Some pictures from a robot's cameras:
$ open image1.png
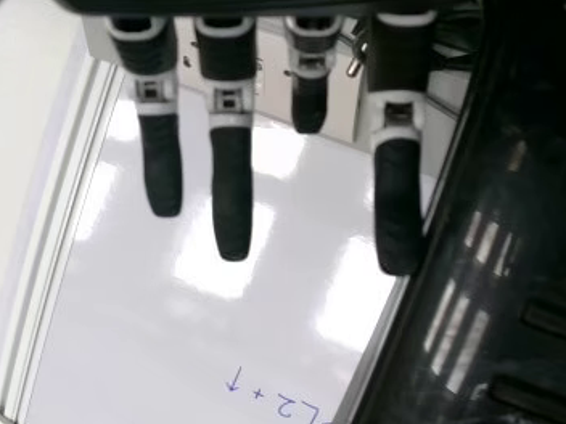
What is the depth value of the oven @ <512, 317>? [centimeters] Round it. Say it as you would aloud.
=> Seven centimetres
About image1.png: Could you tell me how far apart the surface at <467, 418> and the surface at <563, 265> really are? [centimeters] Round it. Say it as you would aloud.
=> Two centimetres
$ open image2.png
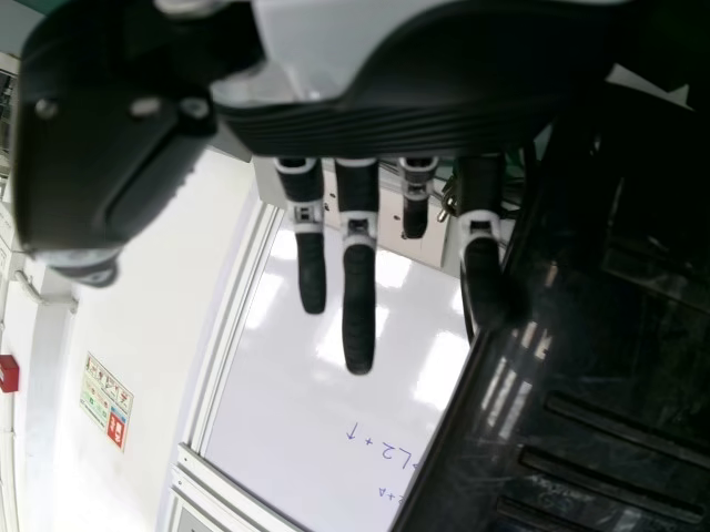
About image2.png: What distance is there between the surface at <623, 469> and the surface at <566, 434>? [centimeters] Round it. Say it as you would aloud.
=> One centimetre
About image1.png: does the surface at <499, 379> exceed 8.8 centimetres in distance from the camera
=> No
